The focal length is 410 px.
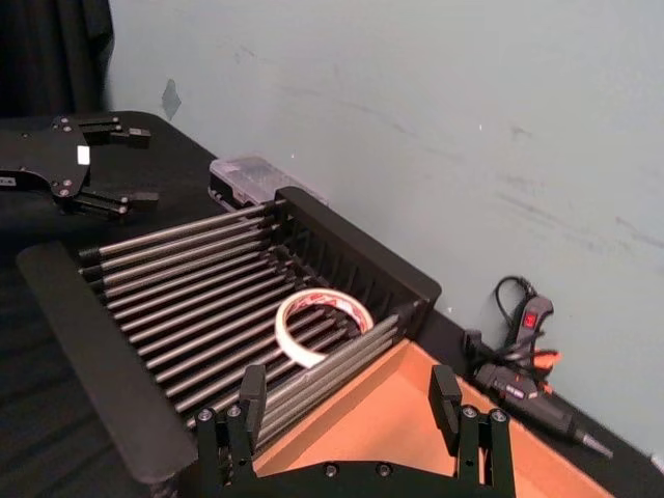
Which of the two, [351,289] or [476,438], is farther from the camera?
[351,289]

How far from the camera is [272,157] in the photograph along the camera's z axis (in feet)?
2.03

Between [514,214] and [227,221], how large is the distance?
0.925 feet

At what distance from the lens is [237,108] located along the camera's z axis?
0.65 m

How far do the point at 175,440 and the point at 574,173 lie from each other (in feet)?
1.15

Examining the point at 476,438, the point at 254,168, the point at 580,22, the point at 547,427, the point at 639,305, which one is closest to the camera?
the point at 476,438

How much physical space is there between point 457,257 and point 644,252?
166 millimetres

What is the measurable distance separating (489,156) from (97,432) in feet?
1.31

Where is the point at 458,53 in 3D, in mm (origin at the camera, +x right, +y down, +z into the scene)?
(115, -189, 379)

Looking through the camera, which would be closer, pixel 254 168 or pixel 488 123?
pixel 488 123

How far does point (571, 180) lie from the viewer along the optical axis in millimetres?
342

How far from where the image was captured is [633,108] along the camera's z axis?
300mm

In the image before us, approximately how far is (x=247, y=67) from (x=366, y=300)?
0.41 m

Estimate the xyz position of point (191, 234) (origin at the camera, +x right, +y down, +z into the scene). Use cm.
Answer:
(-14.1, -2.0, 40.1)

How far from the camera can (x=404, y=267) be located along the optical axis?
0.38 m

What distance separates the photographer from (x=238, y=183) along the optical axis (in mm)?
545

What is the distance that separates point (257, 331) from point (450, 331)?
214mm

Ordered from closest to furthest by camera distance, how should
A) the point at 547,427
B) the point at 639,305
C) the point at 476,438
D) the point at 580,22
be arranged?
1. the point at 476,438
2. the point at 580,22
3. the point at 639,305
4. the point at 547,427

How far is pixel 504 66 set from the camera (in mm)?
354

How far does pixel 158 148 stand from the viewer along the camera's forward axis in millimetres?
697

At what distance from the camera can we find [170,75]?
0.76 metres

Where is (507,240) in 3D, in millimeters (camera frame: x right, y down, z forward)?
(168, -14, 396)

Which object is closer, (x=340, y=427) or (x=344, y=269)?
(x=340, y=427)
